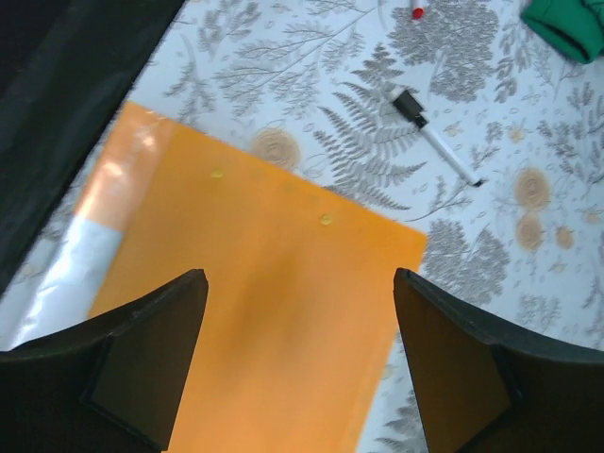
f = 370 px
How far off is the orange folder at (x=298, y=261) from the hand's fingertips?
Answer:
About 12.7 centimeters
